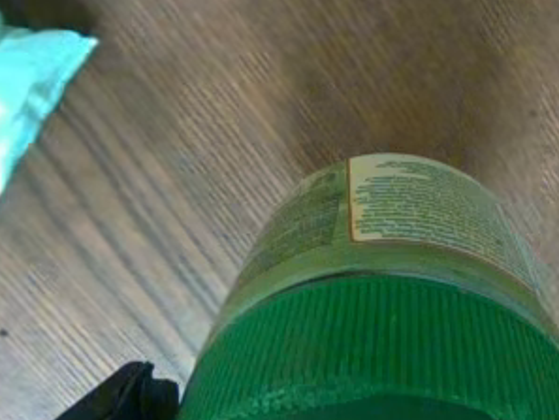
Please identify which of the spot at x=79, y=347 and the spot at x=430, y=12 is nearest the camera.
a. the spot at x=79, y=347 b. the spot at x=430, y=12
b
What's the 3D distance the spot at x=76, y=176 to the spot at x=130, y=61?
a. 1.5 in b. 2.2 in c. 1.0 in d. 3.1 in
a
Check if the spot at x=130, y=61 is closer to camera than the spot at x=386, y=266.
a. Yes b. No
b
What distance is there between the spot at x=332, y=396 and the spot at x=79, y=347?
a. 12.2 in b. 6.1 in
b
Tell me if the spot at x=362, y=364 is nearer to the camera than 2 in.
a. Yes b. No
b
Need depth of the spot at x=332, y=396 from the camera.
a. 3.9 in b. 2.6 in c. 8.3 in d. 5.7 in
b
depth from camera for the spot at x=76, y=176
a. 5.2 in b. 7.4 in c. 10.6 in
b
